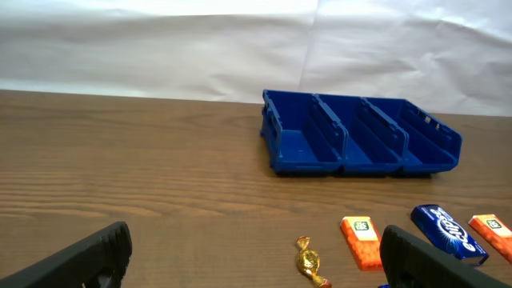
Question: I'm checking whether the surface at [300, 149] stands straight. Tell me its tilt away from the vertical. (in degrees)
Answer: 89 degrees.

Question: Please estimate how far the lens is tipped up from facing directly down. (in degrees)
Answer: 58 degrees.

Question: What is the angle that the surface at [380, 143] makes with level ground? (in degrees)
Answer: 86 degrees.

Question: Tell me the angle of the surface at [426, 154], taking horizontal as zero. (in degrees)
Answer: 85 degrees.

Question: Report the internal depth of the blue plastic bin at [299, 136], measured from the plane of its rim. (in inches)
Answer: 3.1 in.

